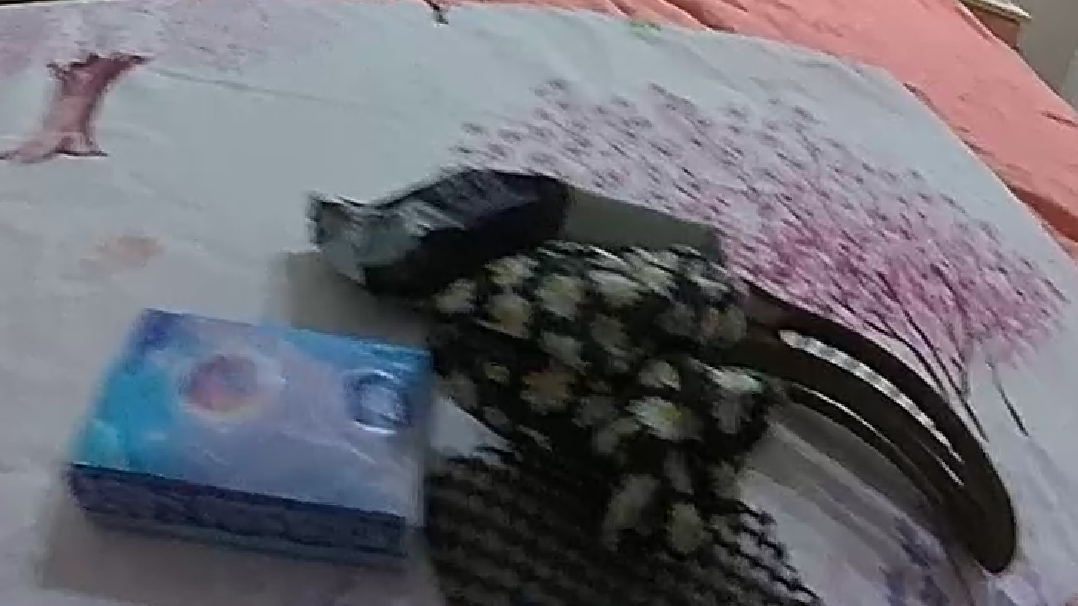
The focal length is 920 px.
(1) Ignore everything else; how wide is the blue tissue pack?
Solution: 71 millimetres.
